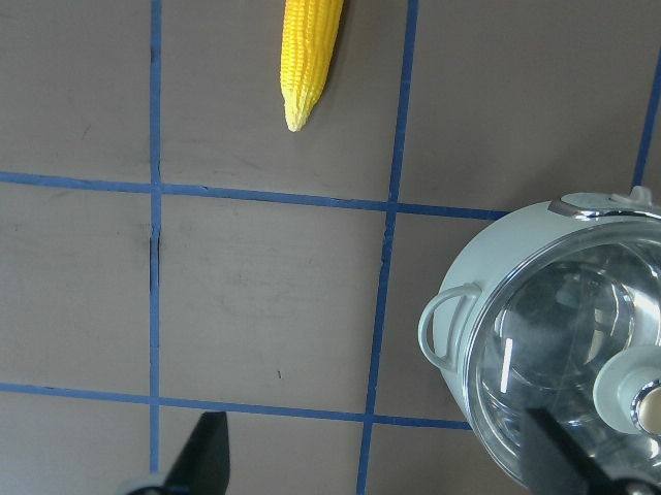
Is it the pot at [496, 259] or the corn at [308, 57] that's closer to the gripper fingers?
the pot
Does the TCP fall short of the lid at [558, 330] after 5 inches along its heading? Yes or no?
yes
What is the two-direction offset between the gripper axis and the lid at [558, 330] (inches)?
right: 7.8 inches and down: 1.9 inches
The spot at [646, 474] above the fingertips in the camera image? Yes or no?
no
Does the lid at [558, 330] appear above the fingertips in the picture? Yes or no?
yes
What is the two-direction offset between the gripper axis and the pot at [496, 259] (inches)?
right: 4.7 inches and up: 1.0 inches
